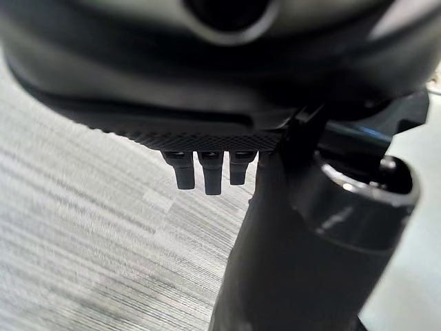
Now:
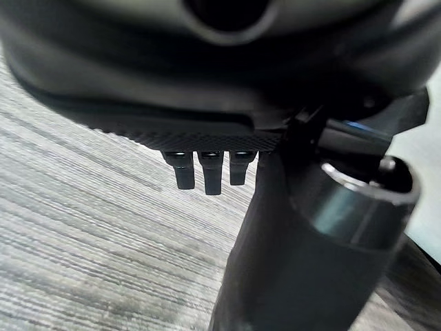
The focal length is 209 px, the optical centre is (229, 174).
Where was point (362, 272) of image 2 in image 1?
on the gripper
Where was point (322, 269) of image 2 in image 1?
on the gripper
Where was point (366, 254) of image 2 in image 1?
on the gripper
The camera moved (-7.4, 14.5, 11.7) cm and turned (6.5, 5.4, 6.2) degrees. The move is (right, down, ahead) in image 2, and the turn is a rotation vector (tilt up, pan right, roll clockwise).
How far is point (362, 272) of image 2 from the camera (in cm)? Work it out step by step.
In image 1: it moves with the camera, so can't triangulate
Estimated depth ≈ 4.5 cm
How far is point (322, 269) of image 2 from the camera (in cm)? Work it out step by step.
In image 1: it moves with the camera, so can't triangulate
Estimated depth ≈ 4.5 cm
